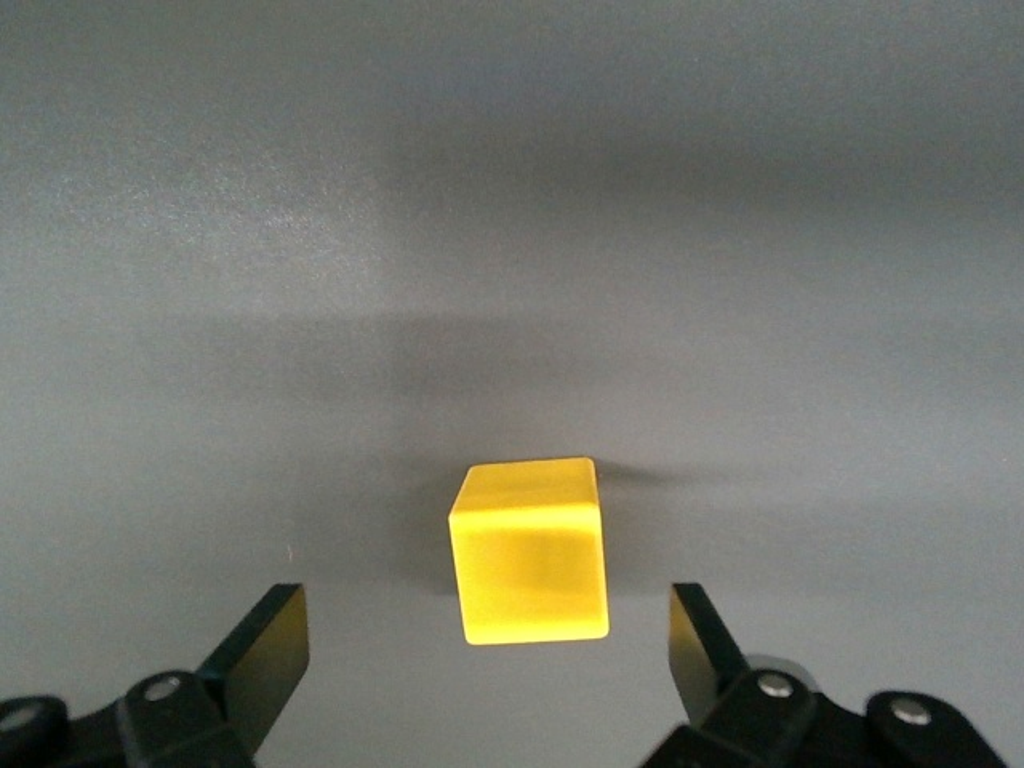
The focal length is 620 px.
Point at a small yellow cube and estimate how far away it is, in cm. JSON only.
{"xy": [524, 520], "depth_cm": 20.2}
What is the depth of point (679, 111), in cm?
21.8
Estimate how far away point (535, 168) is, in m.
0.23
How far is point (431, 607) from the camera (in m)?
0.27
